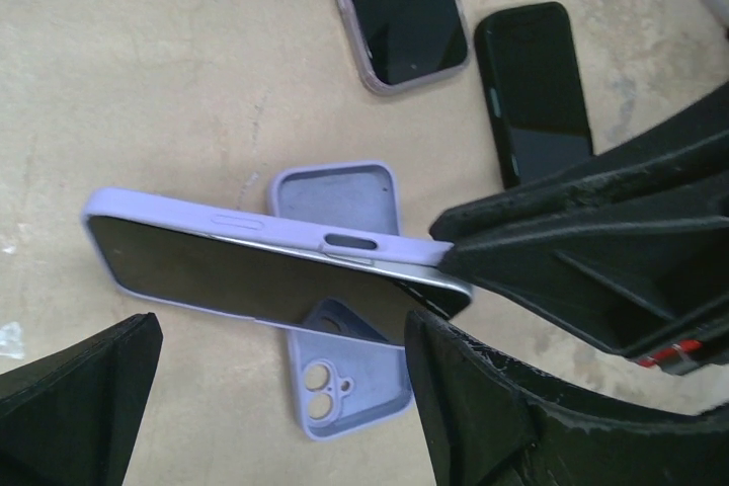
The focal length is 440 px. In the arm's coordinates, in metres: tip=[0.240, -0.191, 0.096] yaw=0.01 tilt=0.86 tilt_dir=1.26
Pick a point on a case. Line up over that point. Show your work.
Case: at (339, 194)
Where the gripper would land: (256, 304)
Offset right in the picture ≈ 0.060 m
Offset up in the picture ≈ 0.051 m
Picture right, in the arm's axes = (cos(yaw), sin(yaw)) = (cos(0.01), sin(0.01)) = (1.000, 0.010)
Picture up, in the arm's axes = (-sin(yaw), cos(yaw)) = (-0.010, 1.000)
Move = offset right * picture right + offset up * picture up = 0.060 * (1.000, 0.010) + 0.051 * (-0.010, 1.000) = (0.059, 0.052) m
Target = tip + move = (0.240, -0.191) + (0.059, 0.052) = (0.299, -0.139) m
Length of the move = sqrt(0.059^2 + 0.052^2) = 0.079 m
Lined up already (within 0.02 m)? 0.079 >= 0.02, so no
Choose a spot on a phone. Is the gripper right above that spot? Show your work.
Phone: at (524, 39)
Where the gripper would land: (256, 304)
Offset right in the picture ≈ 0.184 m
Offset up in the picture ≈ 0.154 m
Picture right, in the arm's axes = (cos(yaw), sin(yaw)) = (cos(0.01), sin(0.01)) = (1.000, 0.010)
Picture up, in the arm's axes = (-sin(yaw), cos(yaw)) = (-0.010, 1.000)
Move = offset right * picture right + offset up * picture up = 0.184 * (1.000, 0.010) + 0.154 * (-0.010, 1.000) = (0.182, 0.156) m
Target = tip + move = (0.240, -0.191) + (0.182, 0.156) = (0.422, -0.035) m
Length of the move = sqrt(0.182^2 + 0.156^2) = 0.240 m
Lined up (within 0.02 m)? 0.240 >= 0.02, so no
